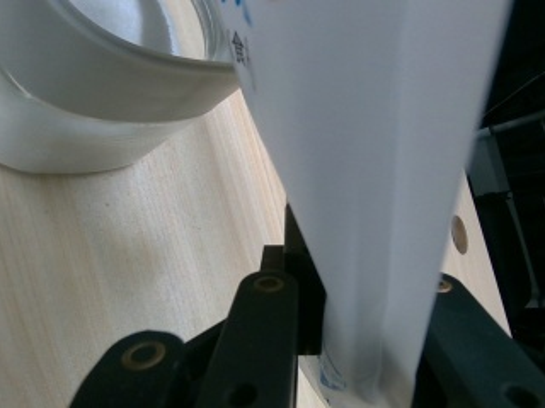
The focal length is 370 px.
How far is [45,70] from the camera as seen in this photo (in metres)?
0.092

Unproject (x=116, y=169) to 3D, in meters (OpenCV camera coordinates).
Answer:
(-0.074, -0.017, 0.182)

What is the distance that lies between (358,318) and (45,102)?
0.098 meters

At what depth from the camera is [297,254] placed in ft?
0.289

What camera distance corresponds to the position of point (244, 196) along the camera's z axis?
0.229 meters

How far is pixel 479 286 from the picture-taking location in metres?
0.449

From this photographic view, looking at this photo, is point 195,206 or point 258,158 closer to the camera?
point 195,206

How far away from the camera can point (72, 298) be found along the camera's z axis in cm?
15.8

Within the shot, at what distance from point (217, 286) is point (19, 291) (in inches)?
3.46

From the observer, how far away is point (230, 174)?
226 millimetres

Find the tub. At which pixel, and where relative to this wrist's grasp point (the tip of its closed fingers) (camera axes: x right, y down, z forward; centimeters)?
(84,94), offset (-6.5, -3.7, -1.4)

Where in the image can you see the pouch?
(365, 170)

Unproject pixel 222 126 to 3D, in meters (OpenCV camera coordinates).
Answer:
(-0.030, -0.048, 0.230)

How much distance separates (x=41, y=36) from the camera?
0.083 m

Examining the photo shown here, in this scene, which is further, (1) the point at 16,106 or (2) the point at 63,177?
(2) the point at 63,177

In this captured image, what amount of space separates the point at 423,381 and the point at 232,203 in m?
0.169

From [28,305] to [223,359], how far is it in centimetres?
12.5

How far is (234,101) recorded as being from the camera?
0.788ft

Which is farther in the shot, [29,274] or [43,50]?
[29,274]
